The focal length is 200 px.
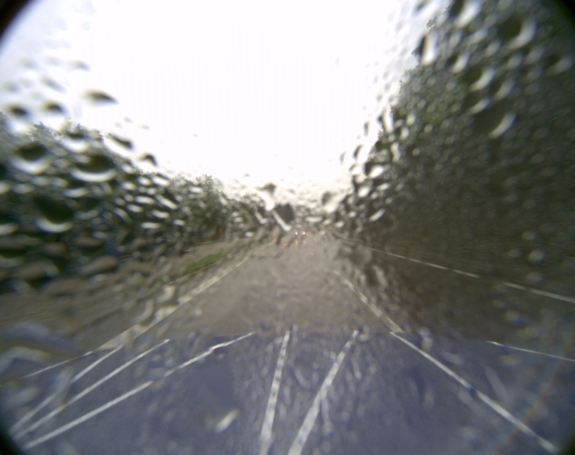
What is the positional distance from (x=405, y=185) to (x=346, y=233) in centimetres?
1774

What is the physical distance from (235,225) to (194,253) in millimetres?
34096

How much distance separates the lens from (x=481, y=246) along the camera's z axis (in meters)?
7.68

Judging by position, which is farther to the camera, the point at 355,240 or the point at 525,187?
the point at 355,240

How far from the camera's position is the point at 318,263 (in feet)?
31.2

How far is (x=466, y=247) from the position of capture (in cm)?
833

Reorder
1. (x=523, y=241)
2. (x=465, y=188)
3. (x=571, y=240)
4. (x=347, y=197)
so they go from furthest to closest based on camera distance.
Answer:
(x=347, y=197) → (x=465, y=188) → (x=523, y=241) → (x=571, y=240)

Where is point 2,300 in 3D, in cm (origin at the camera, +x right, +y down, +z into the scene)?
(-780, 192, 551)

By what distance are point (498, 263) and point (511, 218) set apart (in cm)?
158

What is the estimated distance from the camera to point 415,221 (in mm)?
12443

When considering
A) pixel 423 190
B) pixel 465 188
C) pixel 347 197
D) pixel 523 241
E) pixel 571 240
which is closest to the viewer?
pixel 571 240

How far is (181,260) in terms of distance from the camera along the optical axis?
1153cm

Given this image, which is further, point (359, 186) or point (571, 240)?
point (359, 186)

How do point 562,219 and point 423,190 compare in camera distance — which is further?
point 423,190

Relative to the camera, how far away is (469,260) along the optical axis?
8115 mm

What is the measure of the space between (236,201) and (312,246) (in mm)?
61862

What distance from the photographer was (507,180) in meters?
7.38

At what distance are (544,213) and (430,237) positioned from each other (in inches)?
183

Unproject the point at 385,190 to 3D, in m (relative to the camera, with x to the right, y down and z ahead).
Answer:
(9.11, -3.65, 19.07)

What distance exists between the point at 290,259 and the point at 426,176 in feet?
32.4

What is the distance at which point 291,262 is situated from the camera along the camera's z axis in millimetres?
9701

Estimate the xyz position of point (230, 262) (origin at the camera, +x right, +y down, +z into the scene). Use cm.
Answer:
(-295, 163, 1021)

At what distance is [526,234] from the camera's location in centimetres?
630
